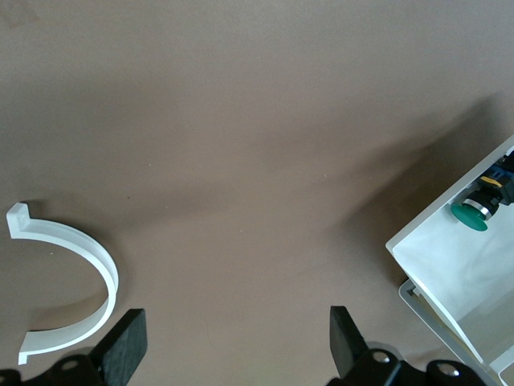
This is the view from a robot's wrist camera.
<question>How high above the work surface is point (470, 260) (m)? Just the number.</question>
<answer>0.052</answer>
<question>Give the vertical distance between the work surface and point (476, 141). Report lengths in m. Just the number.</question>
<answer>0.000</answer>
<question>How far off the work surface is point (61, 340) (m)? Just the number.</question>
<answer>0.016</answer>
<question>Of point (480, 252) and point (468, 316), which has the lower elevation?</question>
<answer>point (480, 252)</answer>
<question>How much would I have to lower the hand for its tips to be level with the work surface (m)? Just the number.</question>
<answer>0.188</answer>
